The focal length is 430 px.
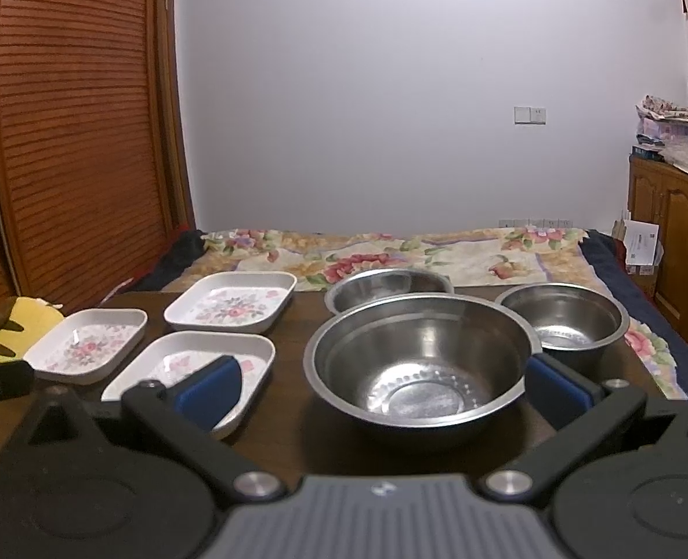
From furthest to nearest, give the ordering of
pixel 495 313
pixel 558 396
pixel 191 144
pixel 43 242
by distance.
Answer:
pixel 191 144 → pixel 43 242 → pixel 495 313 → pixel 558 396

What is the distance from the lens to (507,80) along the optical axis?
6.075 ft

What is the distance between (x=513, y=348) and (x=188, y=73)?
246.3 centimetres

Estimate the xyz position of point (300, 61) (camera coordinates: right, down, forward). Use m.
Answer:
(-0.246, -1.121, 2.024)

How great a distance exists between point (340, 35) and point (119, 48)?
1.227 meters

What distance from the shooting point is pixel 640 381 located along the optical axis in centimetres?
29.6

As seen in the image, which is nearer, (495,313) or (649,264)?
(495,313)

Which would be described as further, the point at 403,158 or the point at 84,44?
the point at 403,158

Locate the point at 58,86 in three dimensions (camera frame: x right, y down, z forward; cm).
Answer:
(-76.3, -48.3, 85.6)

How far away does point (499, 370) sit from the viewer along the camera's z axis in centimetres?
30.8

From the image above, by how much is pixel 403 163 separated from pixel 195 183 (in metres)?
1.221

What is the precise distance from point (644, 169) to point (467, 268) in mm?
1268

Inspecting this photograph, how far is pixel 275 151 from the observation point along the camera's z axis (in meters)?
2.233

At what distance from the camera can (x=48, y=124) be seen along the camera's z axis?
84.8cm

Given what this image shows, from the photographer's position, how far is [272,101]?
7.002ft

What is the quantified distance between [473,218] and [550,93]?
2.547 feet

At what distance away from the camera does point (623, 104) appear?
1733 millimetres

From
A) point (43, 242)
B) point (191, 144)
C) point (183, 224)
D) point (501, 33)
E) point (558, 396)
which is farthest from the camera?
point (191, 144)

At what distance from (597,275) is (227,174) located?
196.8 cm

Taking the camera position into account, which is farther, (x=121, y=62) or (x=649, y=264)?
(x=649, y=264)

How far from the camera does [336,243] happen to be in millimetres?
1557

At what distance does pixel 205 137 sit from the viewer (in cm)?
228.5

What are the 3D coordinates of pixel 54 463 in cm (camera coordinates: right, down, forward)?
(-4.9, 3.1, 5.5)
